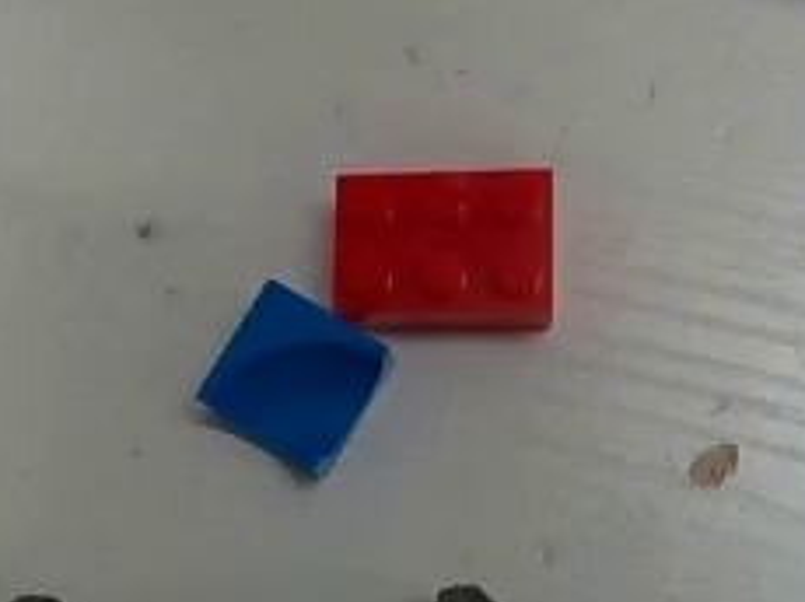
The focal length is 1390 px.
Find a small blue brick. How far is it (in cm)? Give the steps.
Pixel: (295, 379)
Opposite edges: (232, 340), (358, 417)
Size in pixels = √((358 − 232)² + (417 − 340)²) = 148 px
Real size ≈ 1.6 cm
Depth = focal length × real size ÷ size in pixels = 1390 × 1.6 ÷ 148 = 15.0 cm
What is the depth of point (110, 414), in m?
0.162
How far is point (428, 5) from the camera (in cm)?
16.3
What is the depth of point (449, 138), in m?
0.160
